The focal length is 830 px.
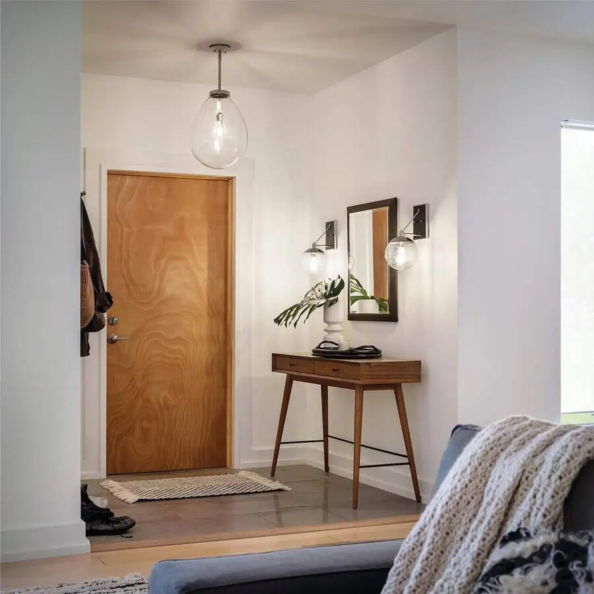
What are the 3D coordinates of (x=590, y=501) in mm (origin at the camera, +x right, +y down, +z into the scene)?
(507, 353, 1432)

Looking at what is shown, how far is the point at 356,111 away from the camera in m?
5.50

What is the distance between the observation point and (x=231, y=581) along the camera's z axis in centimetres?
164

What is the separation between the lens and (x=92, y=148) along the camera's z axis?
5465 mm

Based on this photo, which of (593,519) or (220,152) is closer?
(593,519)

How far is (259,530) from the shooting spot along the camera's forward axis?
407 centimetres

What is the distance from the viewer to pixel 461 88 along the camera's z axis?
4562 mm

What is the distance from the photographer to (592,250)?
502 cm

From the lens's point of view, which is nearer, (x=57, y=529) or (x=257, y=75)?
(x=57, y=529)

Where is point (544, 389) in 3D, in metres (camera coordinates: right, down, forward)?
(1.43, 0.53, 4.77)

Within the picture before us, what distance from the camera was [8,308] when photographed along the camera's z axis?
143 inches

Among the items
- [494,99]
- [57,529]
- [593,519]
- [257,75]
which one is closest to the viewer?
[593,519]

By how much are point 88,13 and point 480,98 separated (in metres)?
2.16

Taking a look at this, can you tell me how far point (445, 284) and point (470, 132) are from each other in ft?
2.79

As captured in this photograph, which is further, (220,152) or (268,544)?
(220,152)

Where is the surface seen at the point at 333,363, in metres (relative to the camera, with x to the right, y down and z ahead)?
(0.22, 0.39, 4.87)

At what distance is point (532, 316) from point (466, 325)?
0.46m

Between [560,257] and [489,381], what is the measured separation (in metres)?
0.87

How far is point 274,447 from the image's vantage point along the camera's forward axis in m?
5.75

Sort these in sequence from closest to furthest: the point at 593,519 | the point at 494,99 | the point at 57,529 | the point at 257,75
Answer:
the point at 593,519, the point at 57,529, the point at 494,99, the point at 257,75

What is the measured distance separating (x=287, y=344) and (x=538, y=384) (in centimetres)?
192

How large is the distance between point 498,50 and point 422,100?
50cm

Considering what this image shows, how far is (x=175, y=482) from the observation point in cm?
526
